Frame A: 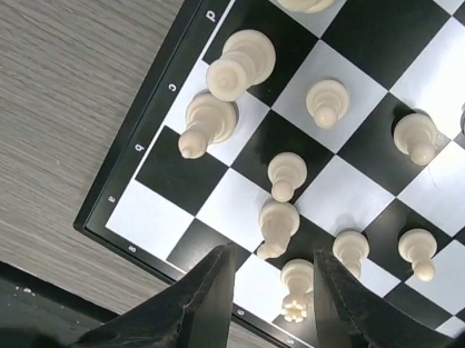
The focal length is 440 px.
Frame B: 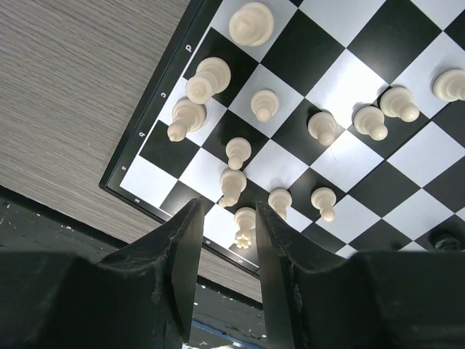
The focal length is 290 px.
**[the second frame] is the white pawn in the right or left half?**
right

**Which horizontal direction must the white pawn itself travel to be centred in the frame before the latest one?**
left

